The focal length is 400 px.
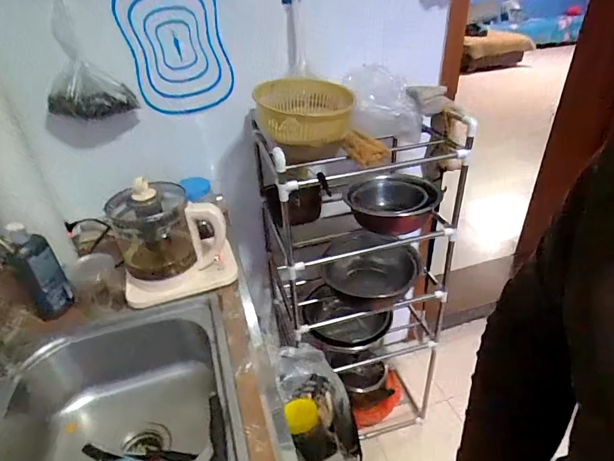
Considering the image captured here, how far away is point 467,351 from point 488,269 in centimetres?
57.9

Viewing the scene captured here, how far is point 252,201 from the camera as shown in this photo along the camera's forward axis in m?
1.263

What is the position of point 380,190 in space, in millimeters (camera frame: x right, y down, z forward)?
(190, -103, 1024)

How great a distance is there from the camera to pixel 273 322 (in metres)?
1.360

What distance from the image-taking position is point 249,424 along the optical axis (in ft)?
1.922

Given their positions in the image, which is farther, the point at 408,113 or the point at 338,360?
the point at 338,360

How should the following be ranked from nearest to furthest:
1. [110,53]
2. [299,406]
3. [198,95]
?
1. [299,406]
2. [110,53]
3. [198,95]

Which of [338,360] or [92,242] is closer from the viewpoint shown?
[92,242]

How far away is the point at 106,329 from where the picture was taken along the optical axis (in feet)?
2.528

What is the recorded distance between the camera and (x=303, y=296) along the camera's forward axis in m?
1.153

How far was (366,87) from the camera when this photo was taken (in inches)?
38.50

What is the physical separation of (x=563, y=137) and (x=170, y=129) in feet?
4.749

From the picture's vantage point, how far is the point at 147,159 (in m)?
1.108

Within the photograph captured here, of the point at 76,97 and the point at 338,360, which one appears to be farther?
the point at 338,360

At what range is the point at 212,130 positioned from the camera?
3.403 feet

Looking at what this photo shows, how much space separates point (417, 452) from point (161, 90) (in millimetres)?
1322

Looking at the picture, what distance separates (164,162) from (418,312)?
2.911ft

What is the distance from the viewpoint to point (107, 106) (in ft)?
2.711

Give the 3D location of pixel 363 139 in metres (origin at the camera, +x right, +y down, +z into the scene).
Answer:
(0.114, -0.185, 0.809)

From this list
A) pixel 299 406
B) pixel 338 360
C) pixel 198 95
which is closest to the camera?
pixel 299 406

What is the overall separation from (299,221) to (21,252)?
0.559m

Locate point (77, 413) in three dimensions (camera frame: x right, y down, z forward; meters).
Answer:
(-0.443, 0.354, 0.769)

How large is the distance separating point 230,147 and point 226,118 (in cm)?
11.2
